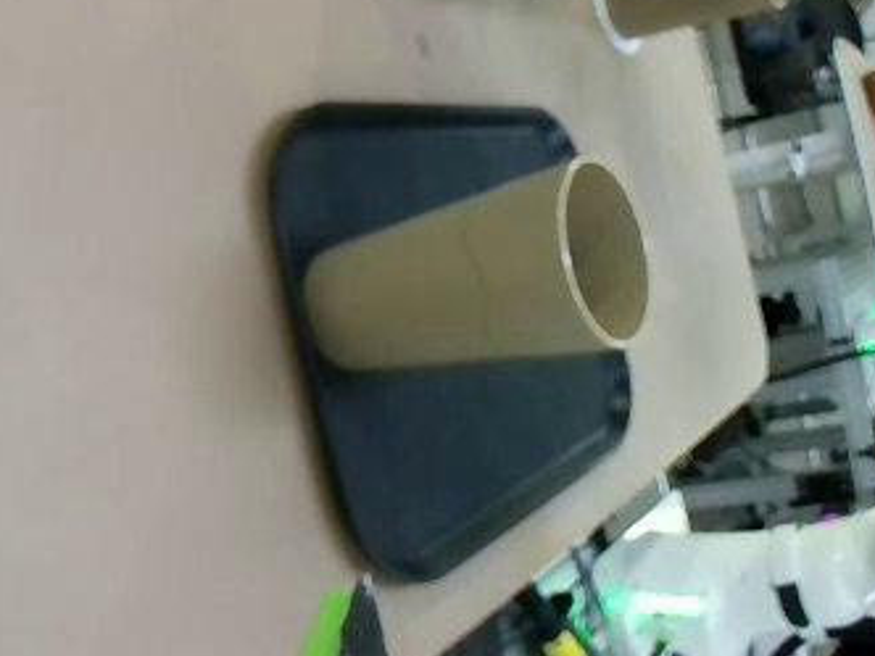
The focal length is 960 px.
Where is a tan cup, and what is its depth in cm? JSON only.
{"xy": [528, 267], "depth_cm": 39.2}
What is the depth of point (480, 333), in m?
0.417
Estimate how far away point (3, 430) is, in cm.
31.2
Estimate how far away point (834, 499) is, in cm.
247.9
